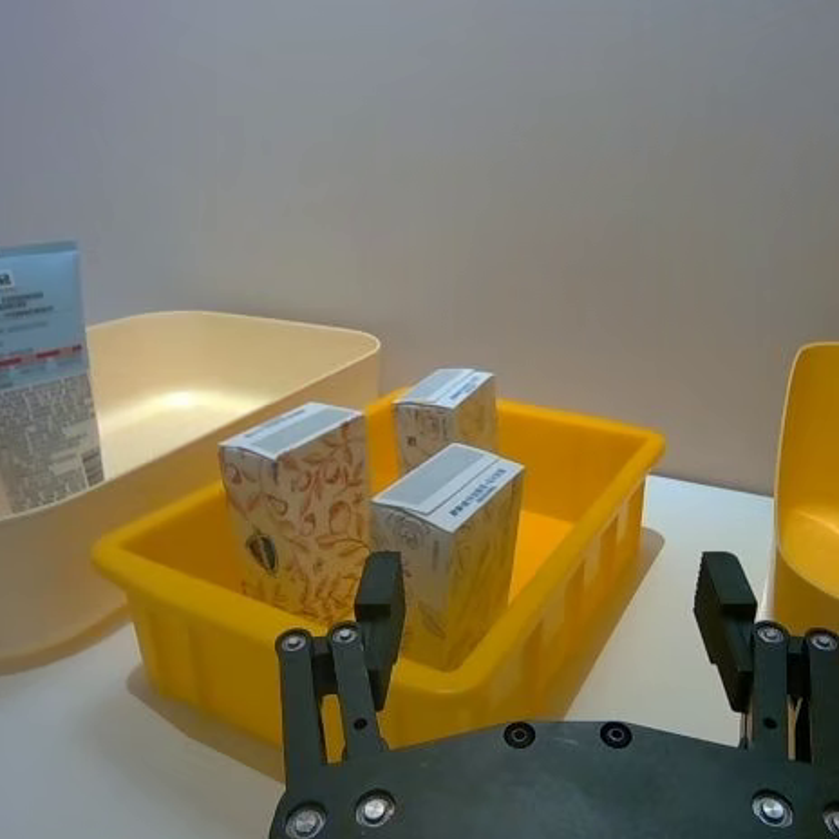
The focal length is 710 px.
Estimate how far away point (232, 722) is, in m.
0.290
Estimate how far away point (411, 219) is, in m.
0.530
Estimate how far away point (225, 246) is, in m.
0.608
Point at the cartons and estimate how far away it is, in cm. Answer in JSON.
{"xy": [449, 552], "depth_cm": 24.8}
